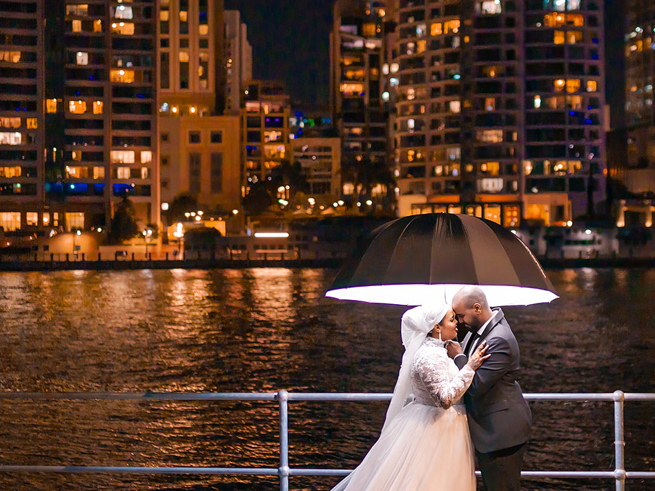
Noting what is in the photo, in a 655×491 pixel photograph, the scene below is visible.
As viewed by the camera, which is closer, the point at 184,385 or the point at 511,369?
the point at 511,369

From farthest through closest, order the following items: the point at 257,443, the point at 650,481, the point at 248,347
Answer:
the point at 248,347 → the point at 257,443 → the point at 650,481

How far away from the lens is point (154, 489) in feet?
86.7

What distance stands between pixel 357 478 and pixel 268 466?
69.8ft

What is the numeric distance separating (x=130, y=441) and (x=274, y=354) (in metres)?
24.3

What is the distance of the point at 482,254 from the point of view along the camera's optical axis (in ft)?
27.3

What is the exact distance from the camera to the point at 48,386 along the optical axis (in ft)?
150

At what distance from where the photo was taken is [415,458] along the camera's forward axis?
26.7ft

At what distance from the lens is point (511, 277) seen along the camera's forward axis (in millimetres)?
8215

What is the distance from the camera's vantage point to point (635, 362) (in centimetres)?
5348

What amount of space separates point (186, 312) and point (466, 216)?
70.4 meters

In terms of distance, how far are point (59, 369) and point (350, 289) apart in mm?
43812

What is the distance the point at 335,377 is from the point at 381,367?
4.52 m

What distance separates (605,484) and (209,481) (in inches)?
339

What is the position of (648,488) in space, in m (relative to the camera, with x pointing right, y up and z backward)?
(6.88, -5.21, -26.83)

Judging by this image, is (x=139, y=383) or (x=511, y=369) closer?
(x=511, y=369)

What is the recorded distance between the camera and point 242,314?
78709 mm

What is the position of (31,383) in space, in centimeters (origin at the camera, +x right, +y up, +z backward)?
(-1074, -500, -4668)

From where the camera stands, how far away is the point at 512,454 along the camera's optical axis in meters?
8.32

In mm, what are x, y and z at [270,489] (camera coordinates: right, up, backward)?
(-1203, -5211, -27140)

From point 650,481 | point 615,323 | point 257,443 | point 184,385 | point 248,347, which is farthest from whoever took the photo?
point 615,323

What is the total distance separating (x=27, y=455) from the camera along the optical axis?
31178 millimetres

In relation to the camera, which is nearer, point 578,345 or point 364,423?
point 364,423
